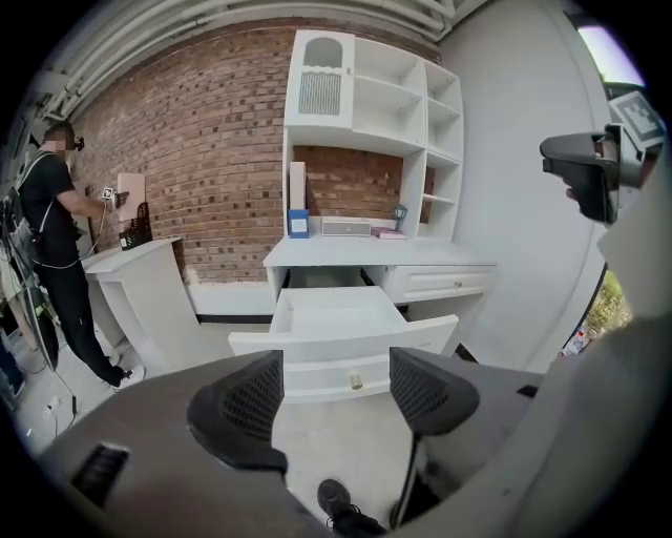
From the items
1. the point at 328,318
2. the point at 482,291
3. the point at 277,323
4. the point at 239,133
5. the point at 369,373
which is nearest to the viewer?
the point at 369,373

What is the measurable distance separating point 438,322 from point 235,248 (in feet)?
3.876

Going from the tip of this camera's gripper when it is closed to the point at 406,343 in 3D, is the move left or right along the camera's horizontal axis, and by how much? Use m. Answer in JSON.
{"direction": "right", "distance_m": 0.115}

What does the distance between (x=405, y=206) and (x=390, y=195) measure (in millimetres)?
196

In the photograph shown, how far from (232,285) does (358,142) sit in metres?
1.263

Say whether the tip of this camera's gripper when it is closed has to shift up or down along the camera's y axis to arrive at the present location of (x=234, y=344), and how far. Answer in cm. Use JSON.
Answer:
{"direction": "down", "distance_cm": 6.6}

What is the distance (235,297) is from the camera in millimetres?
1106

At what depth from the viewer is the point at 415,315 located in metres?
1.261

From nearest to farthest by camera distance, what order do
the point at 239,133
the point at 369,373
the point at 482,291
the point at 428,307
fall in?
1. the point at 369,373
2. the point at 482,291
3. the point at 239,133
4. the point at 428,307

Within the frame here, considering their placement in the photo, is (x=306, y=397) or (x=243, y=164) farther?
(x=243, y=164)

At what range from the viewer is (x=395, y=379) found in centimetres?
8.4

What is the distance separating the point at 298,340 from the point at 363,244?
0.500m

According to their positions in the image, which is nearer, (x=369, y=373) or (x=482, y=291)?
(x=369, y=373)

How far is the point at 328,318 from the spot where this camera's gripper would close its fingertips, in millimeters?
400

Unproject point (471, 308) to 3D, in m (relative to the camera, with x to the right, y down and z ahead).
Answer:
(0.821, 0.245, 0.770)

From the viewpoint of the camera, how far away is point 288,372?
9.77 inches

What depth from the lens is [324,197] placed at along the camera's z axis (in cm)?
97.6

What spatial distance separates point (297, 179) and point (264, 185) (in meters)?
0.440

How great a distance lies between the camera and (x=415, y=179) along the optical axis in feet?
2.568

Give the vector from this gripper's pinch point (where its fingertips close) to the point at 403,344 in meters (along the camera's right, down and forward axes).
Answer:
(0.110, 0.079, 0.138)

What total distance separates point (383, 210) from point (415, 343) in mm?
1009

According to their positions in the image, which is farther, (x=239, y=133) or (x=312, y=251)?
(x=239, y=133)

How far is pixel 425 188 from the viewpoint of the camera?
3.282 feet

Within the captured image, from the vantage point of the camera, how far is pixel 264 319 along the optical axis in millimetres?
1197

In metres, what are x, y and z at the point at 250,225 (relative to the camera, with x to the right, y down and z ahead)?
(-0.569, -0.283, 0.961)

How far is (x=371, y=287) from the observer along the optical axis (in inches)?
21.57

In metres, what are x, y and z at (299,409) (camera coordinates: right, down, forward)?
(-0.186, 0.728, 0.644)
